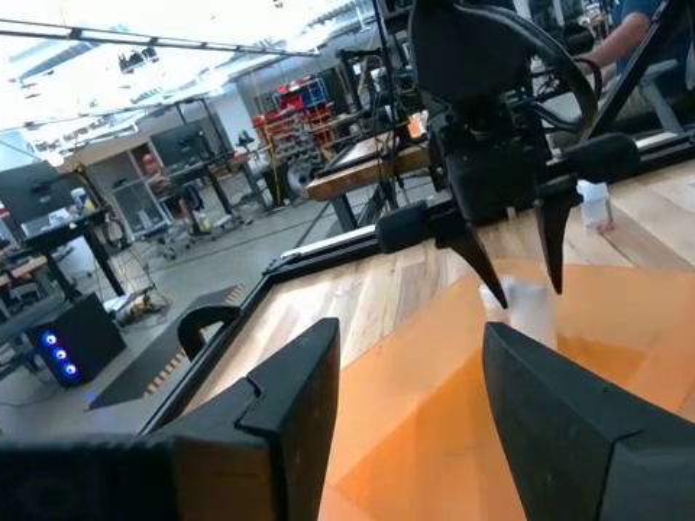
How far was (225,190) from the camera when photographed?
545.0cm

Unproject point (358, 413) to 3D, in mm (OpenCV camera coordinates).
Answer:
(9, 120, 368)

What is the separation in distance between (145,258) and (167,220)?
47.0 cm

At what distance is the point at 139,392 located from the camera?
273.6 cm

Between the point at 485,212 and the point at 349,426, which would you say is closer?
the point at 485,212

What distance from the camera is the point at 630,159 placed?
310mm

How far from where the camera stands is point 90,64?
4.973 metres

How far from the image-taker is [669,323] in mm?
318

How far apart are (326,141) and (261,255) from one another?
1.458m

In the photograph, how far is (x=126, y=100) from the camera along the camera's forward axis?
16.915ft

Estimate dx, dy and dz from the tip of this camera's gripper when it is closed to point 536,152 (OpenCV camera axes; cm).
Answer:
(10.2, -8.8, 17.8)

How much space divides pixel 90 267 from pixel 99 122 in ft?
5.594

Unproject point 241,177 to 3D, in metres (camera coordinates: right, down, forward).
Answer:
(-1.200, -0.947, 5.423)

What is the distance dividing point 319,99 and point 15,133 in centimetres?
301.4

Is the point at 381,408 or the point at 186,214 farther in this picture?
the point at 186,214

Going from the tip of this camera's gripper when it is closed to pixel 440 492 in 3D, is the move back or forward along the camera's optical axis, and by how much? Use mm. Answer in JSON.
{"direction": "forward", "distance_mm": 197}

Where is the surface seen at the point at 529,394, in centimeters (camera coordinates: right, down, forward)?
(3.2, 2.3, 7.9)

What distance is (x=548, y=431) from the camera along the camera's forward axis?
0.073 metres

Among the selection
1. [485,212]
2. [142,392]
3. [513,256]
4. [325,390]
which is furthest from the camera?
[142,392]

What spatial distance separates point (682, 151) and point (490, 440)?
0.624 m

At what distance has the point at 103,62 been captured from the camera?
16.451 feet

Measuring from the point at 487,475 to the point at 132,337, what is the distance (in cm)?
398.8

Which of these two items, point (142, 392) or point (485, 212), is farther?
point (142, 392)

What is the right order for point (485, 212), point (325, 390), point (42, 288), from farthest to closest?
point (42, 288)
point (485, 212)
point (325, 390)

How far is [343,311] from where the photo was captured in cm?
65.2

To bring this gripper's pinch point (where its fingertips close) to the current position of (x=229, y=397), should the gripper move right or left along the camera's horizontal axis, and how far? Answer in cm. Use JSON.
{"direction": "left", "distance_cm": 3.4}

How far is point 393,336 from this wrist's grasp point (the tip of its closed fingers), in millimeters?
282
